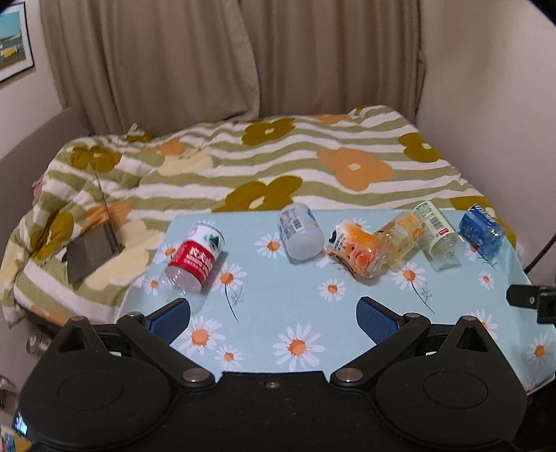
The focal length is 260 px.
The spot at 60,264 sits 707 millimetres from the camera.
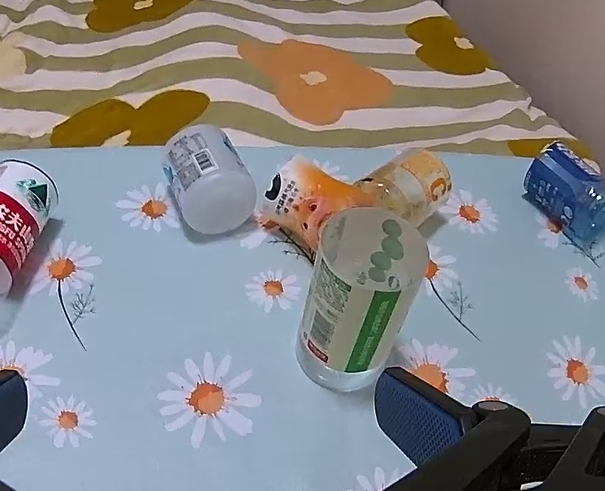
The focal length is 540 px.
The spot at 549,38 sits 1130 millimetres from the camera.
